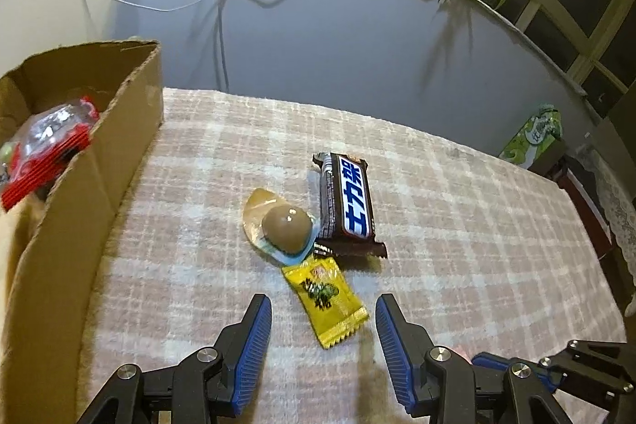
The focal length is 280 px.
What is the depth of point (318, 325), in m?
0.13
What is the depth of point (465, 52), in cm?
54.2
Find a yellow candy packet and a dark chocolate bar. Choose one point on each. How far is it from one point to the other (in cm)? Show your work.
Yellow candy packet: at (335, 311), depth ~ 13.5 cm
Dark chocolate bar: at (347, 220), depth ~ 15.4 cm
Offset across the image ~ 4.6 cm
Depth offset = 15.4 - 13.5 = 1.9 cm
Total distance = sqrt(offset across the image**2 + depth offset**2) = sqrt(4.6**2 + 1.9**2) = 5.0 cm
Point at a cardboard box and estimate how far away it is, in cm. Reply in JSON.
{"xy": [124, 60], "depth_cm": 13.5}
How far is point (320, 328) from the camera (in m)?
0.13
